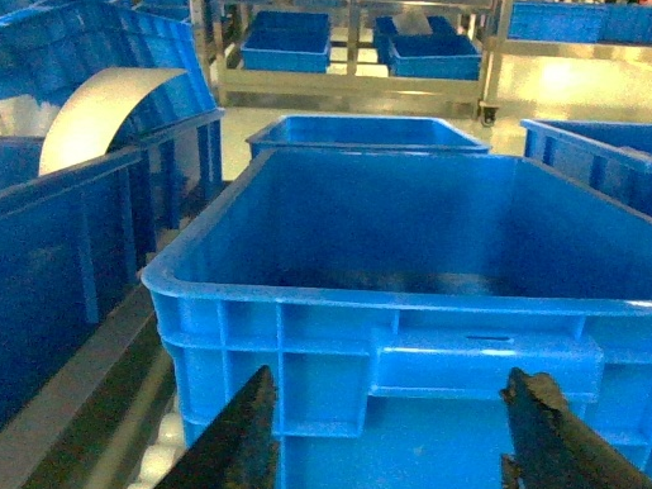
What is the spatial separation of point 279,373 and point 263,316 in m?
0.032

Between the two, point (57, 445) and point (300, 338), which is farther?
point (57, 445)

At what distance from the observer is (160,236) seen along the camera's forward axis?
2.449 feet

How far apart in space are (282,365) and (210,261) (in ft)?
0.369

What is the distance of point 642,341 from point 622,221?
18.4 centimetres

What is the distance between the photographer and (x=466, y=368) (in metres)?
0.218

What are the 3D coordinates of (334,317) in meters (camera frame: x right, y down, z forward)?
(0.004, 0.032, 0.226)

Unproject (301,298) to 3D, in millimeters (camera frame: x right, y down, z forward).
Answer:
(-10, 23, 216)

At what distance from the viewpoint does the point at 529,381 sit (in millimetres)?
90

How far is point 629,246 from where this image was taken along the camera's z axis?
0.369m

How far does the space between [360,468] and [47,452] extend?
0.225m

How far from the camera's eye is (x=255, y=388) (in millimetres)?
92

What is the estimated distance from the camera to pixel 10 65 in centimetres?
63.3

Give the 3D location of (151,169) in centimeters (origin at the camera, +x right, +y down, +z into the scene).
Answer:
(-23.1, -9.9, 69.5)

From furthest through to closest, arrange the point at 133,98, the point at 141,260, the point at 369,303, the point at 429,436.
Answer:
the point at 141,260, the point at 133,98, the point at 429,436, the point at 369,303

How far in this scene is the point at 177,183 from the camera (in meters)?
0.785

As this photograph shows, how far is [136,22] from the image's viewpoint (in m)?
0.737

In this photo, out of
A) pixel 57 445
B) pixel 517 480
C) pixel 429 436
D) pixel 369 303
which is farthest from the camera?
pixel 57 445

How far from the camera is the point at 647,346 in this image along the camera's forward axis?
0.228 meters

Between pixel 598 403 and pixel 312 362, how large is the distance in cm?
14.3

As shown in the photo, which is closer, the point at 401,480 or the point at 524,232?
the point at 401,480

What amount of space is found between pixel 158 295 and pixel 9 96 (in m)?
0.559

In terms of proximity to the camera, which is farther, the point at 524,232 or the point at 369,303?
the point at 524,232
